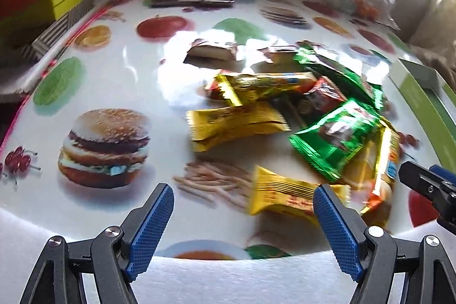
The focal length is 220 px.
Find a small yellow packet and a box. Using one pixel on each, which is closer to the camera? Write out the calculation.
Small yellow packet: pixel (212, 127), depth ≈ 17.5 cm
Box: pixel (420, 95), depth ≈ 23.5 cm
Depths: 17.5 < 23.5
Closer to the camera: small yellow packet
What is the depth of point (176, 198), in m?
0.150
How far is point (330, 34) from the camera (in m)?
0.356
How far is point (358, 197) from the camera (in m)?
0.166
